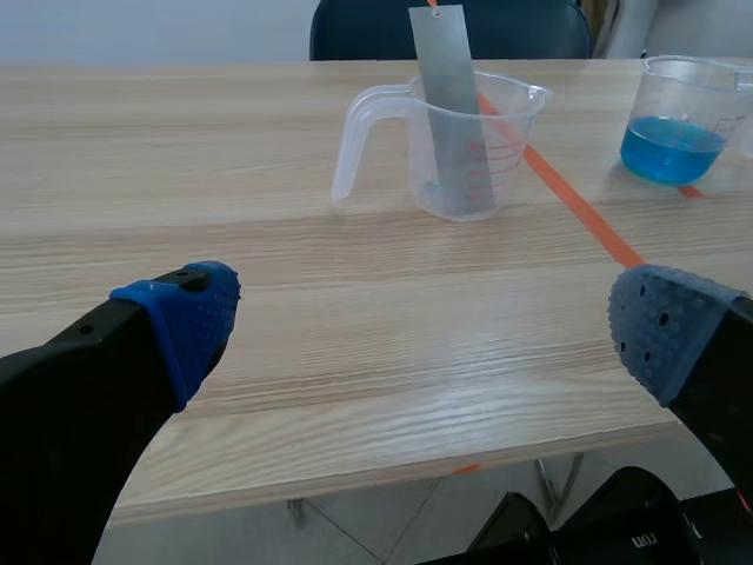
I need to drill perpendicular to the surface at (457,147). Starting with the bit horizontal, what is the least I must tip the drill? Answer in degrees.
Roughly 9°.
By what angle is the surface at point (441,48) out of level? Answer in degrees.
Roughly 54°.
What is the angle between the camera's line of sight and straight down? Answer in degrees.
Roughly 49°.
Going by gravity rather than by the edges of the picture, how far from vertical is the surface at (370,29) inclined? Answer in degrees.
Roughly 30°.
